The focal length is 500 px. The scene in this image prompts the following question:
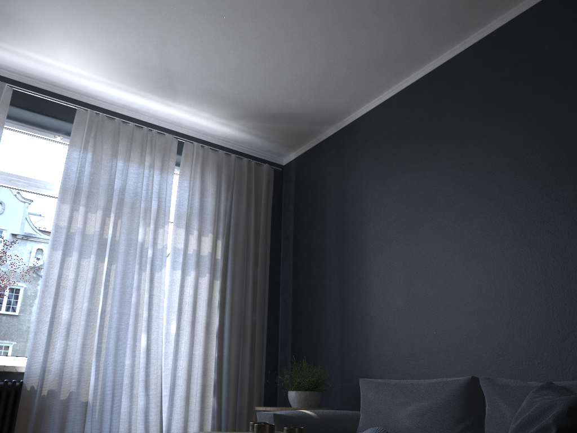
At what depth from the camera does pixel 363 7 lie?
314 centimetres

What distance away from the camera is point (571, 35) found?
2.79 metres

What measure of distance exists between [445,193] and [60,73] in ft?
9.89

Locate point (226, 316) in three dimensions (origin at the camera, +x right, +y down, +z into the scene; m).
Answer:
(-0.51, 0.76, 4.12)

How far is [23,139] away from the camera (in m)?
3.98

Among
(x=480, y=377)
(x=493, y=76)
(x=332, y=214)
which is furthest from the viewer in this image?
(x=332, y=214)

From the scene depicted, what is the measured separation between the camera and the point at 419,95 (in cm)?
370

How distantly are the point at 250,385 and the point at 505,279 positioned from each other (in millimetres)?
2261

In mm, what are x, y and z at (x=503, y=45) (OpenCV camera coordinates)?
(1358, -1127, 3157)

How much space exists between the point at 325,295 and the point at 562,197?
2.03 meters

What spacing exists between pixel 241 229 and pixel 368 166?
1240 millimetres

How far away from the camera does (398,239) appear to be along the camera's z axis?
11.8 ft

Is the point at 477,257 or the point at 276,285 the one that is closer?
the point at 477,257

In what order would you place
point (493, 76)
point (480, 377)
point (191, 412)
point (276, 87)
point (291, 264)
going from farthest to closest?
1. point (291, 264)
2. point (276, 87)
3. point (191, 412)
4. point (493, 76)
5. point (480, 377)

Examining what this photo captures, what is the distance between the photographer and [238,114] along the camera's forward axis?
436 cm

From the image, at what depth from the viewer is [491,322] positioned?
2833 mm

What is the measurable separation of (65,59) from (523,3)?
3.16 metres

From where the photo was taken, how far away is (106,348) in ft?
11.5

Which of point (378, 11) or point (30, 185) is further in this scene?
point (30, 185)

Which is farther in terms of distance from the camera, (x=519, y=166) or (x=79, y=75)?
(x=79, y=75)

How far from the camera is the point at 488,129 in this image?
10.2 ft

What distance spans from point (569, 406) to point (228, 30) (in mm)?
2884

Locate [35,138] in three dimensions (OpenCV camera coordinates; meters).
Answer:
(-2.04, -0.69, 4.04)
